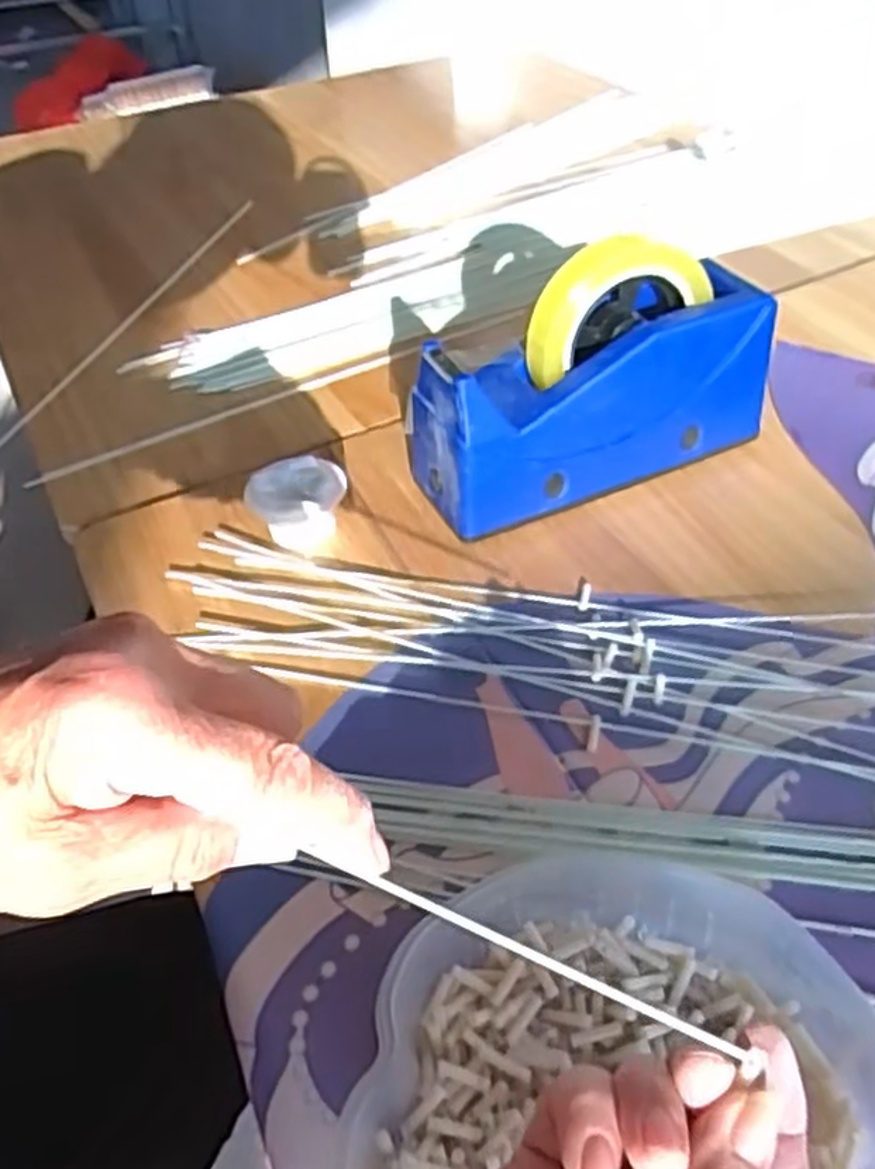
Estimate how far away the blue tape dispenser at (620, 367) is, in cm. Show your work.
Endpoints: (406, 441), (776, 305)
Real size ≈ 21.9 cm
Size in pixels = √((776 - 406)² + (441 - 305)²) = 394 px
Focal length ≈ 920 px
Distance = focal length · real size / size in pixels = 920 · 21.9 / 394 = 51.1 cm
